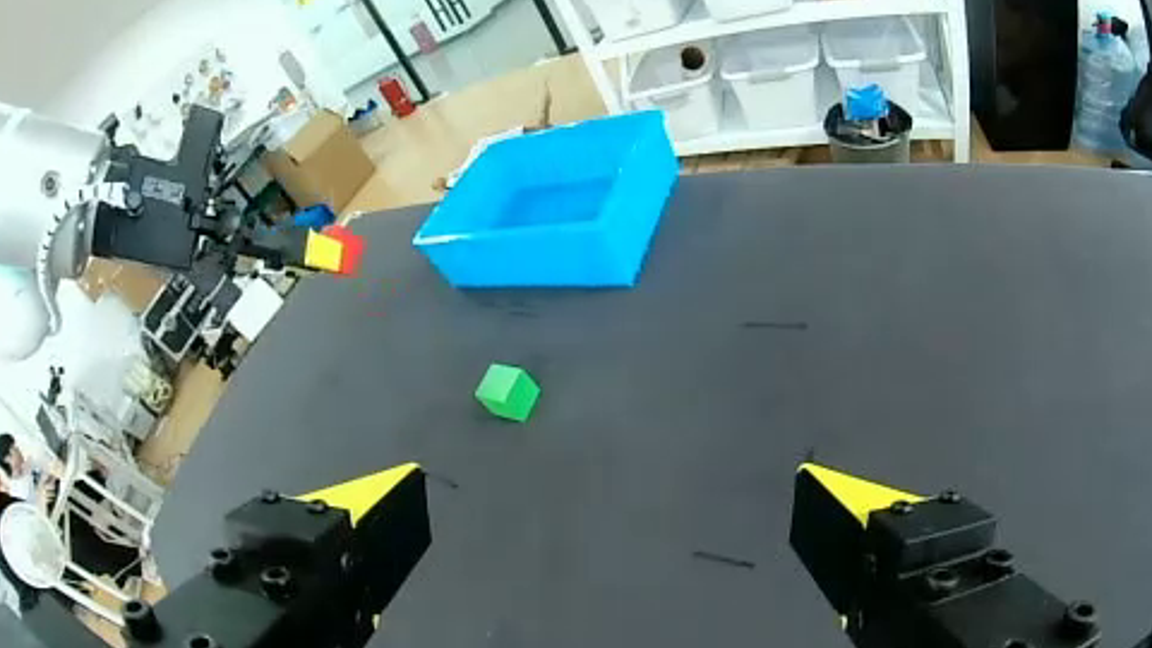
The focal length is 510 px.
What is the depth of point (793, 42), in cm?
142.0
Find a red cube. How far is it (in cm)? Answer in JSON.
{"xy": [349, 250], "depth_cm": 32.5}
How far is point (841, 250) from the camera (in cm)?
35.9
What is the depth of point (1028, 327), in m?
0.253
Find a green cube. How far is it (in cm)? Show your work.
Pixel: (510, 387)
Edge pixels: (483, 379), (534, 405)
Size in pixels = √((534 − 483)² + (405 − 379)²) = 57 px
Real size ≈ 4.3 cm
Distance from the camera = focal length × real size ÷ size in pixels = 510 × 4.3 ÷ 57 = 38.5 cm
